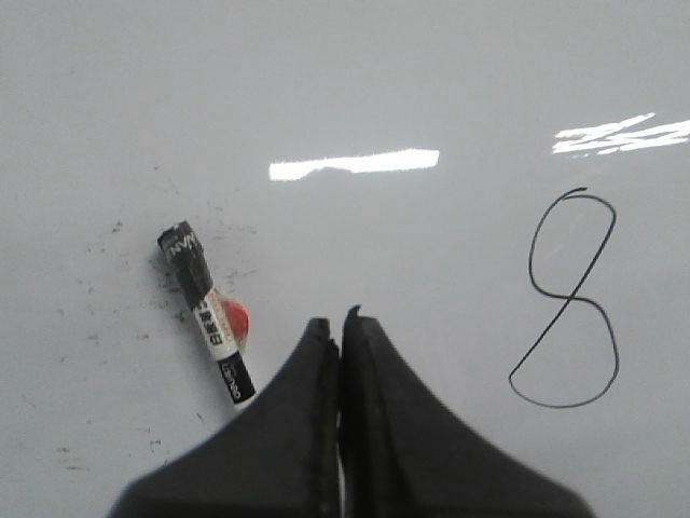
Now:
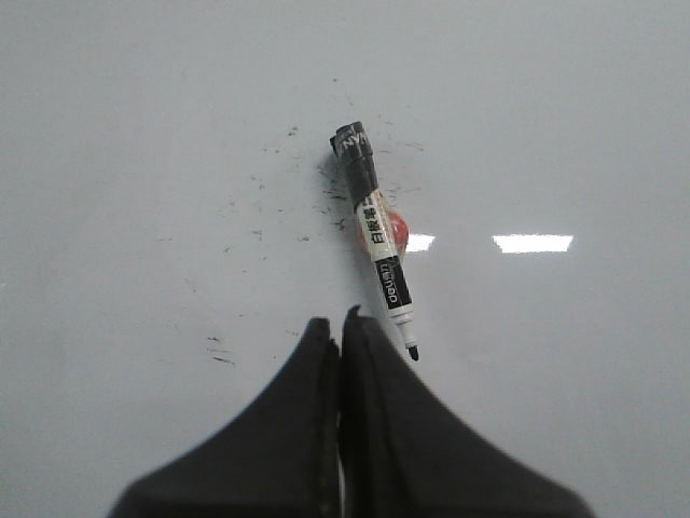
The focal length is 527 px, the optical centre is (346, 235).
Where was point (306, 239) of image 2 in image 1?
[146, 336]
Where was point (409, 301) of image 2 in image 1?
[254, 393]
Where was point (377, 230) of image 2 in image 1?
[215, 332]
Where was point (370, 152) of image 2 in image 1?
[200, 251]
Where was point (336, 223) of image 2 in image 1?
[176, 317]
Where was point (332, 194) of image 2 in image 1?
[168, 288]
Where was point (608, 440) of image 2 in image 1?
hidden
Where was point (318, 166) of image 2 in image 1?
[149, 261]
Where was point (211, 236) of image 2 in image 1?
[42, 349]
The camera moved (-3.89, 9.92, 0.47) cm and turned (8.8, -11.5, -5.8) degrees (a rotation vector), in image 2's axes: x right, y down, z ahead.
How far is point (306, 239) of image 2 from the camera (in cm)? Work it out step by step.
Same point in image 1: (146, 336)
Lens distortion: small
Without the rotation = (146, 336) rotated by (-8.8, 11.5, 5.8) degrees = (242, 399)
Shift in y = 399 − 239 = 160 px
Pixels from centre = 399 − 235 = 164 px
Depth = (focal length × move down − pixels from centre × move ahead) / shift = (527 × 9.92 − 164 × 0.47) / 160 = (5227.84 − 77.08) / 160 = 5150.76 / 160 = 32.2 cm
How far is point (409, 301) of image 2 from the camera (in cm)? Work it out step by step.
Same point in image 1: (254, 393)
Lens distortion: small
Without the rotation = (254, 393) rotated by (-8.8, 11.5, 5.8) degrees = (338, 477)
Shift in y = 477 − 301 = 176 px
Pixels from centre = 477 − 235 = 242 px
Depth = (focal length × move down − pixels from centre × move ahead) / shift = (527 × 9.92 − 242 × 0.47) / 176 = (5227.84 − 113.74) / 176 = 5114.1 / 176 = 29.1 cm
